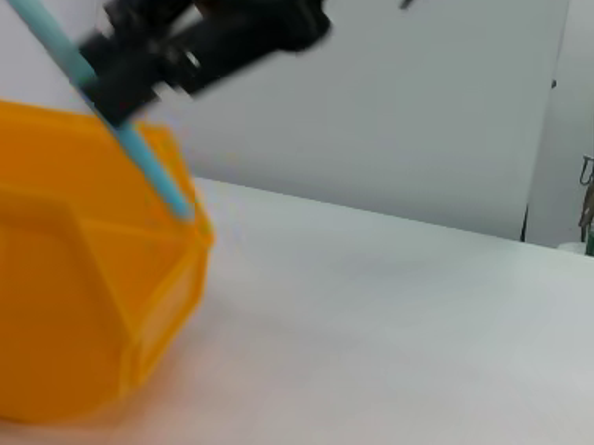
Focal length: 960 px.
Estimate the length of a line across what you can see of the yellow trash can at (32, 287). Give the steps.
True size ≈ 16.9 cm
Edge pixels: (11, 419), (61, 112)
Apparent size = sqrt((61 - 11)^2 + (419 - 112)^2) = 311 px
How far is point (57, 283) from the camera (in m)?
0.423
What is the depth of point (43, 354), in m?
0.434
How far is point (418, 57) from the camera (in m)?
0.841
